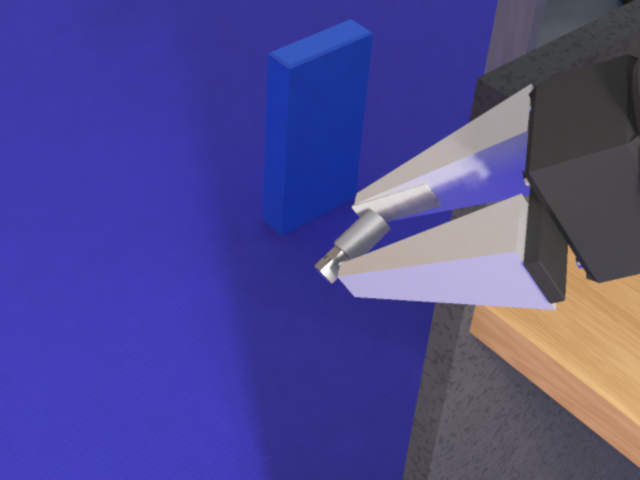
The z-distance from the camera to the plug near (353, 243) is 16.7 inches.
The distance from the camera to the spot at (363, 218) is 16.9 inches.
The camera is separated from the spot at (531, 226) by 14.4 inches.
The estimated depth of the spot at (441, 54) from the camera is 90.3 inches.
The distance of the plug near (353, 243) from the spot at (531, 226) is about 3.3 inches.
